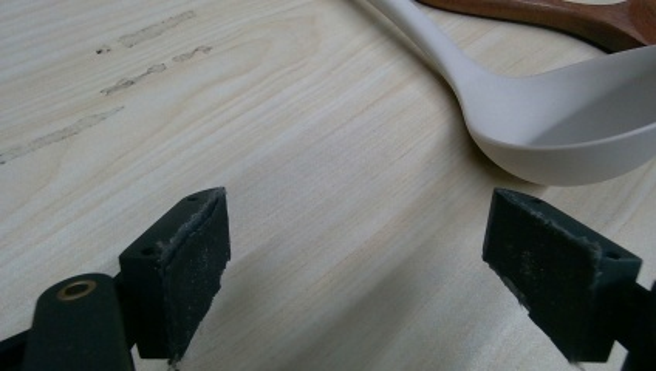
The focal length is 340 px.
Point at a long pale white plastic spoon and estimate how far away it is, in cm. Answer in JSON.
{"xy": [560, 124], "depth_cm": 15.5}
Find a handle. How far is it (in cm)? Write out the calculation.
Pixel: (457, 67)
Edges: (417, 46), (437, 26)
Size in pixels = sqrt((437 - 417)^2 + (46 - 26)^2) = 28 px
Real size: about 1.4 cm
Distance from the camera = focal length * real size / size in pixels = 340 * 1.4 / 28 = 17.0 cm
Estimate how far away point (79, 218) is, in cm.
11.6
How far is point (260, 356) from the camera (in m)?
0.104
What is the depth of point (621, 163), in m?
0.103
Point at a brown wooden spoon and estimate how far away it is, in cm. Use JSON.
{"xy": [616, 27], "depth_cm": 18.3}
